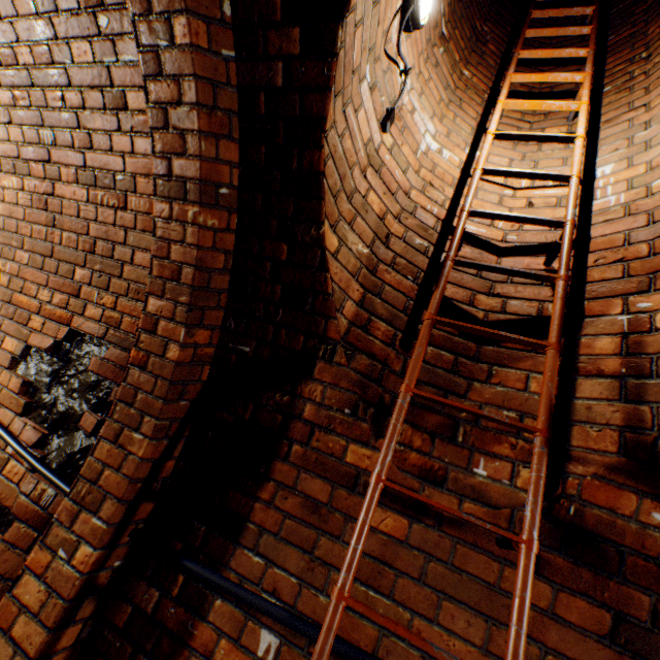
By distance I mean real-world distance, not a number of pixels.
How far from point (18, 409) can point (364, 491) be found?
2.01m

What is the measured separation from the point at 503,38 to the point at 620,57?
924 mm

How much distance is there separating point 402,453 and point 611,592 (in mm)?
727

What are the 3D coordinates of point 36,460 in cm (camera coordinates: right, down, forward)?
(-149, 66, 167)

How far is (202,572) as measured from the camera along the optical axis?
1.29m

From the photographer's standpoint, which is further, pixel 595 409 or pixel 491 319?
pixel 491 319

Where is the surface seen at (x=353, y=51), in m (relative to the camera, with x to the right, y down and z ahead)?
(0.09, -1.04, 1.23)

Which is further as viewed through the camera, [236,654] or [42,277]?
[42,277]

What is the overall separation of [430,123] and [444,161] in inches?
10.0

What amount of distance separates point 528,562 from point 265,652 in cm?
100

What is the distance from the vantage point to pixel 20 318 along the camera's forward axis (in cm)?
214

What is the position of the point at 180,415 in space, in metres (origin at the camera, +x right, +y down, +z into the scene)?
(-0.68, 0.39, 1.51)

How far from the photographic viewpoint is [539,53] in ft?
7.06

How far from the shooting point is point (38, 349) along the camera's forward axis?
2018mm

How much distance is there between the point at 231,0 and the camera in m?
1.19

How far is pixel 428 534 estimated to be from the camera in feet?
3.95

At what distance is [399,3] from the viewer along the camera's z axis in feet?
5.03

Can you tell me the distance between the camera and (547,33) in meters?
2.29

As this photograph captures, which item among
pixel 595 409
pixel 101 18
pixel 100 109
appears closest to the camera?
pixel 595 409

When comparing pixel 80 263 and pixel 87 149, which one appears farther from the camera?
pixel 80 263

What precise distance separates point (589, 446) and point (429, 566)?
2.28 feet

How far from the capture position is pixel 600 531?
1.06 meters

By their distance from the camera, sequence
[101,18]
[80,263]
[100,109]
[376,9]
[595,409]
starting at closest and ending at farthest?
[595,409], [376,9], [101,18], [100,109], [80,263]
